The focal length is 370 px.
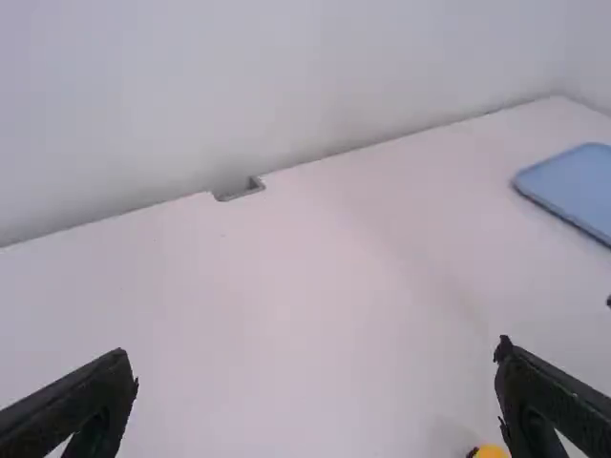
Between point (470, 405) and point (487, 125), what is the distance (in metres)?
0.567

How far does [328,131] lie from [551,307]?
1.209 feet

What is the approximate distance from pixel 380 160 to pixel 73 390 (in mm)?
539

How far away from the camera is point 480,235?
45.8 cm

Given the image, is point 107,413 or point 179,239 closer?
point 107,413

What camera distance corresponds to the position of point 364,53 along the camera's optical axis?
1.681ft

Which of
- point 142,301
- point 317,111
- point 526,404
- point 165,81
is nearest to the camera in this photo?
point 526,404

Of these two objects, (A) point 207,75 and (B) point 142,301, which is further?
(A) point 207,75

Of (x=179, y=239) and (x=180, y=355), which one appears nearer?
(x=180, y=355)

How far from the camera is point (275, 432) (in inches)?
10.66

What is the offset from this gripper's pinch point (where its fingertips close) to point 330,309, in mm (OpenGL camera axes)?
(16, -39, -262)

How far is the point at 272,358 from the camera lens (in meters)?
0.314

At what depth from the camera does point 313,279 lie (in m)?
0.384

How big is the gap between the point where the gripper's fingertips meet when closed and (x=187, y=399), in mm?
231

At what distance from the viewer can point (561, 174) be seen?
1.888 ft

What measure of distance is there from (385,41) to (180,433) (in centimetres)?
52.3

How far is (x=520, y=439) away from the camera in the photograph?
8.4 centimetres

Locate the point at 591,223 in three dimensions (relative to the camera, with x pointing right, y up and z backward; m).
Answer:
(0.363, 0.012, -0.483)

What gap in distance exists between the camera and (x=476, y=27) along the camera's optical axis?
60.0cm

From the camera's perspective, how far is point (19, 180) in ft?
1.226

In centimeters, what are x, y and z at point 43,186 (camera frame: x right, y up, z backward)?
(-28.5, 4.9, -38.9)

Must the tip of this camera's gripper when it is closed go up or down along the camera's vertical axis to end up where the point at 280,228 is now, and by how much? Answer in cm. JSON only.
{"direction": "up", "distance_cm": 3.9}

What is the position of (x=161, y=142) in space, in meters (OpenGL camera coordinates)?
(-0.177, 0.105, -0.432)

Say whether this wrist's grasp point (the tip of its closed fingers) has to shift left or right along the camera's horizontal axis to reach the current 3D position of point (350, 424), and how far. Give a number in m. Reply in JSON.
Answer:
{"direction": "right", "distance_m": 0.028}

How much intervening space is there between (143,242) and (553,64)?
2.905 feet

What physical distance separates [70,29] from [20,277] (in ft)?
0.767

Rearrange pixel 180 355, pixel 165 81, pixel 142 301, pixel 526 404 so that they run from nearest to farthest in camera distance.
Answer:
pixel 526 404 → pixel 180 355 → pixel 142 301 → pixel 165 81
